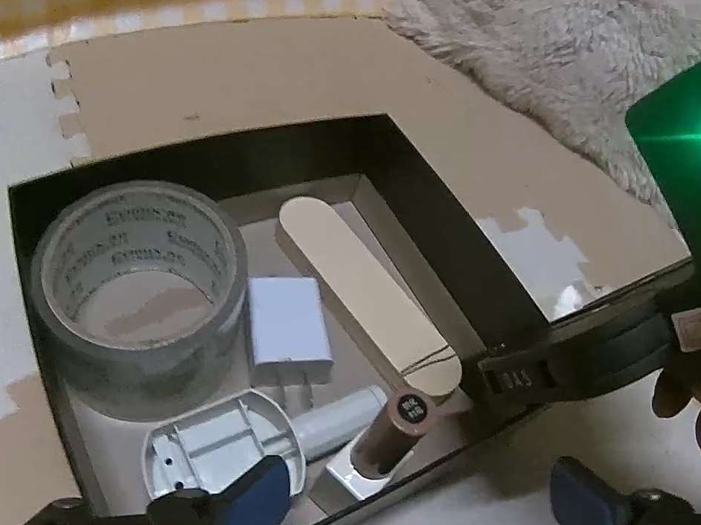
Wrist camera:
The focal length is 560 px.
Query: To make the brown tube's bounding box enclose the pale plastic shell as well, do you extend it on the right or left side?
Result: Left
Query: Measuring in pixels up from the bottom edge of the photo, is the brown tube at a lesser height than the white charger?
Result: Yes
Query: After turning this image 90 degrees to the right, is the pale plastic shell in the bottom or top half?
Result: Top
